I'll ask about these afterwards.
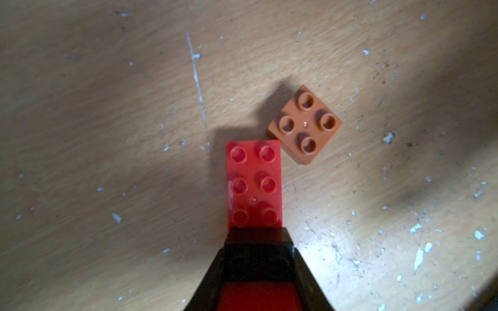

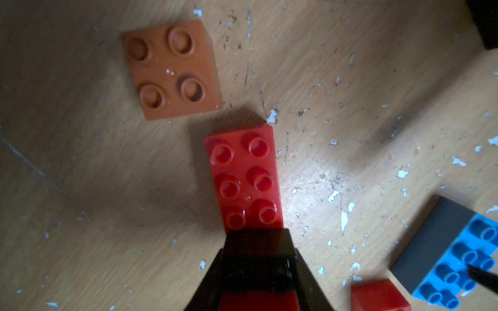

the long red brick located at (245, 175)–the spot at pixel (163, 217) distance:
5.9 cm
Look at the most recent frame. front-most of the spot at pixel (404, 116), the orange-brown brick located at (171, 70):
the orange-brown brick located at (171, 70)
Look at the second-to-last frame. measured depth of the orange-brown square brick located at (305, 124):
9.6 cm
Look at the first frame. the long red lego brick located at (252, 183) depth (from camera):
9.4 cm
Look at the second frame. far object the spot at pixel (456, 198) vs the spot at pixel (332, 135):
the spot at pixel (456, 198)
